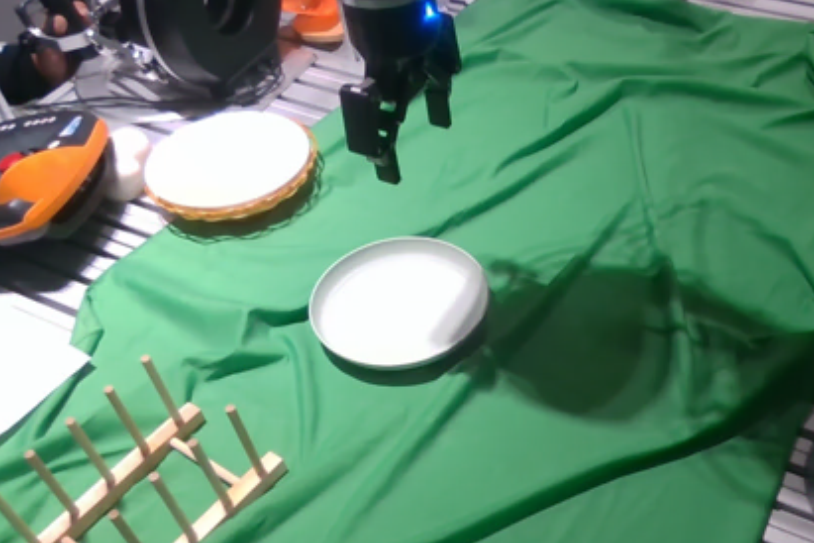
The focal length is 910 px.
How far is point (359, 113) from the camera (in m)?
0.739
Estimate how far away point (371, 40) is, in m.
0.720
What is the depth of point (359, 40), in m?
0.727
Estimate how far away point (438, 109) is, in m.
0.852
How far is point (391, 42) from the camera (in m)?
0.718
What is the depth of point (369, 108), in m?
0.731
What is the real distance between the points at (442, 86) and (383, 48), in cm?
10.8
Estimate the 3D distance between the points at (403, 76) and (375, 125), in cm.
5.1
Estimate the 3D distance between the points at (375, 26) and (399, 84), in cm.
6.0
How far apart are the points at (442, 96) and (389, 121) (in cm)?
9.0
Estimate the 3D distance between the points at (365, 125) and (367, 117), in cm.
0.8
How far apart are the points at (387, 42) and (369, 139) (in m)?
0.079
